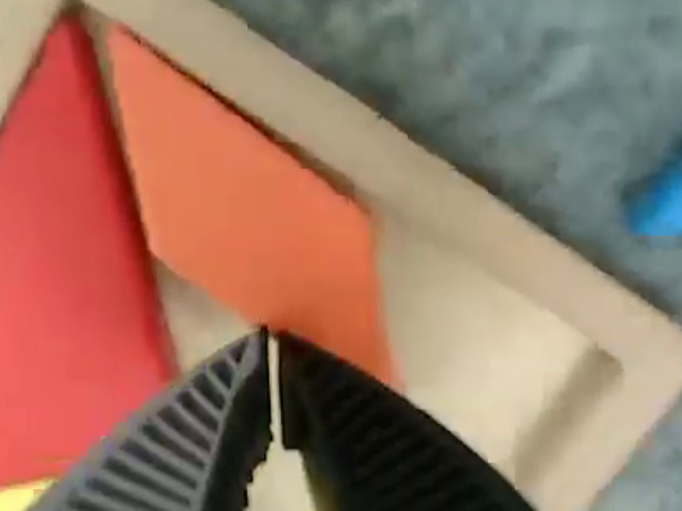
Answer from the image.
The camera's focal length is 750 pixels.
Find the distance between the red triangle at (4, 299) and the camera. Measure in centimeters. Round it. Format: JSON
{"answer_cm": 12}
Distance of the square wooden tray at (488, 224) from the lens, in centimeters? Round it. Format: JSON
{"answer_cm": 11}
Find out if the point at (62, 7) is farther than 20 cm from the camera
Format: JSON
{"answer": false}
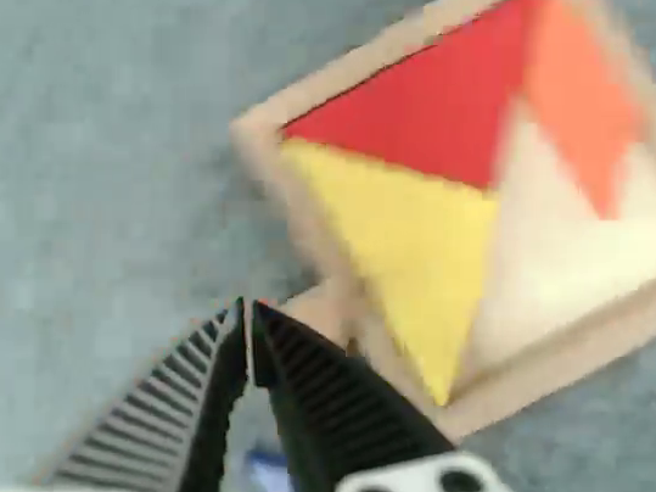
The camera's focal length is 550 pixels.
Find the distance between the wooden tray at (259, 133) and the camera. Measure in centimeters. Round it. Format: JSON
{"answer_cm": 17}
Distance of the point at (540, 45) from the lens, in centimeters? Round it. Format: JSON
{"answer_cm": 17}
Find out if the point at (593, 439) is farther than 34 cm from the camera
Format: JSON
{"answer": false}
